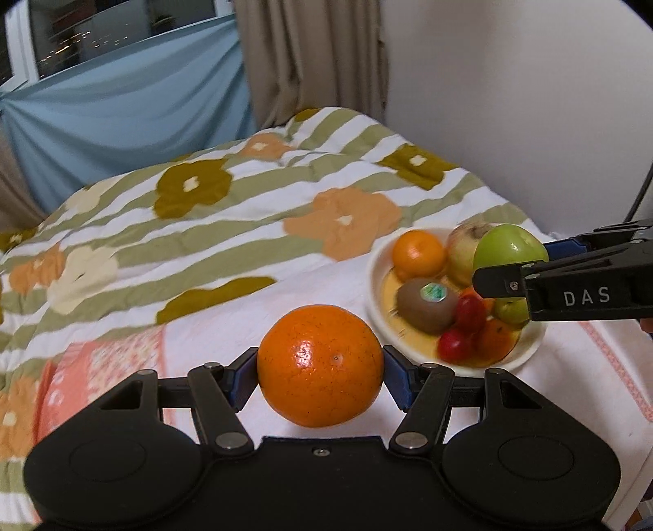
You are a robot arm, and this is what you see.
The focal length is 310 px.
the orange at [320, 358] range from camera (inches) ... 4.7
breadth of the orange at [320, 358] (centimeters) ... 5.5
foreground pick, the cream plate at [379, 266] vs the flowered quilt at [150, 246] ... cream plate
